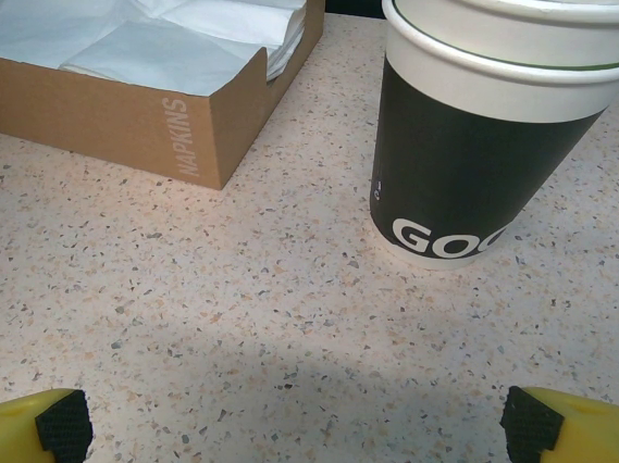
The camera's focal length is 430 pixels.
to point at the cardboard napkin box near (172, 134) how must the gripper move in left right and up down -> 6.2 cm left; 3.0 cm up
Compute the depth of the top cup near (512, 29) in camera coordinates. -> approx. 10.9 cm
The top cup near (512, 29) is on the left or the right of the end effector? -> right
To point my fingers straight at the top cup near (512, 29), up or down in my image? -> up
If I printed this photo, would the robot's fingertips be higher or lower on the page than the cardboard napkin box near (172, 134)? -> lower
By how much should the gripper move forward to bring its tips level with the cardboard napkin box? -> approx. 15.3 cm
